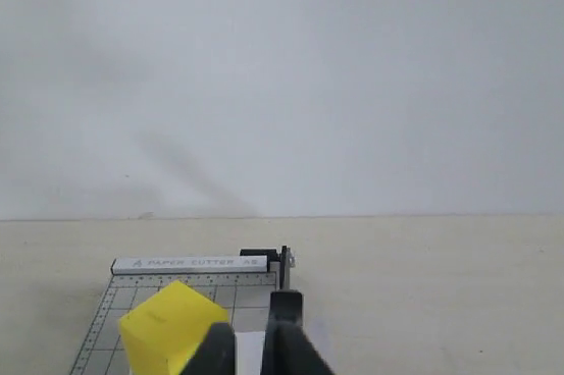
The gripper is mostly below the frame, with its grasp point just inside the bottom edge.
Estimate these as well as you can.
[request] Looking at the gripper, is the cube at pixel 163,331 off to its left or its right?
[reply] Left
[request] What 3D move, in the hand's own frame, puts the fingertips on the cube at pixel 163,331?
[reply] Left: 6.5 centimeters, down: 13.2 centimeters, forward: 22.4 centimeters
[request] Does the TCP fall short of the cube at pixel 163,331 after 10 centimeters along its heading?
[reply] Yep
